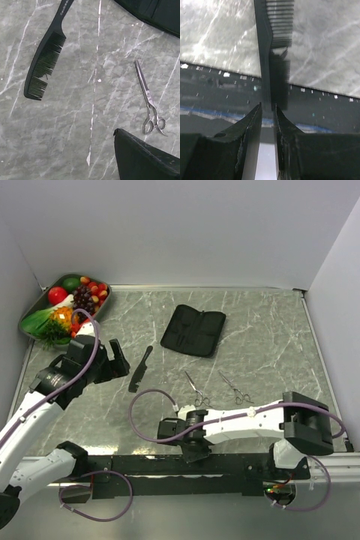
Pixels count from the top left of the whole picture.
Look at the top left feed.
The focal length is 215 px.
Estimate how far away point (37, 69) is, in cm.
33.7
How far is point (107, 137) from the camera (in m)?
0.39
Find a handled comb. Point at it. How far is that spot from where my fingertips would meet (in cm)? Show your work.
Where the fingertips would meet: at (53, 131), depth ≈ 14.9 cm
Handled comb: at (48, 64), depth ≈ 34.2 cm
Ahead = object depth − fingertip depth = 34.2 − 14.9 = 19.3 cm
Right of the fingertips ≈ -1.4 cm
Down from the fingertips ≈ -8.5 cm
Distance = √(ahead² + right² + down²) = √(19.3² + (-1.4)² + (-8.5)²) = 21.1 cm
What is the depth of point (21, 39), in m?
0.33
